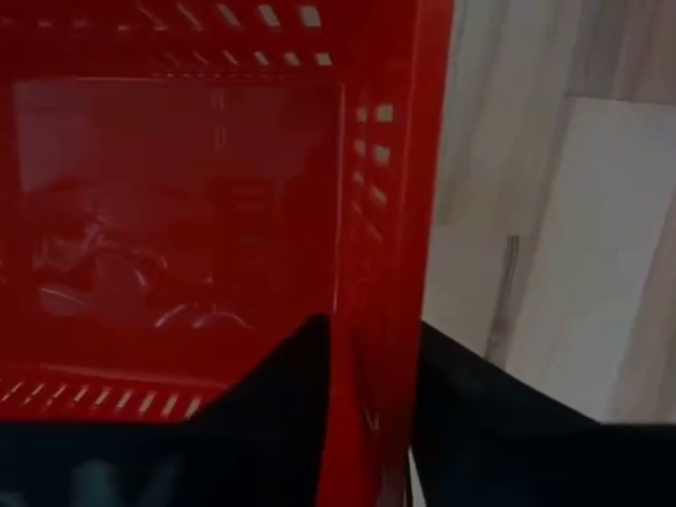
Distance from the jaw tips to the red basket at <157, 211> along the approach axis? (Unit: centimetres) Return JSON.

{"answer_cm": 6.6}

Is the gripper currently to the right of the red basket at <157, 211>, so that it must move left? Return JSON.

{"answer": true}

